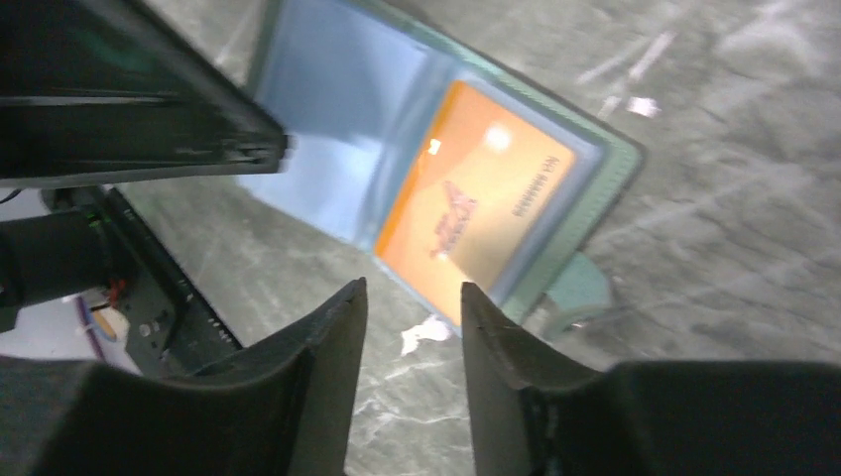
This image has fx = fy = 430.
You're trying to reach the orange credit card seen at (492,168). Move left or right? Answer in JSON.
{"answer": "right"}
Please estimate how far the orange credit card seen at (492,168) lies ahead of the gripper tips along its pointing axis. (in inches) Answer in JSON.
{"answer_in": 1.6}
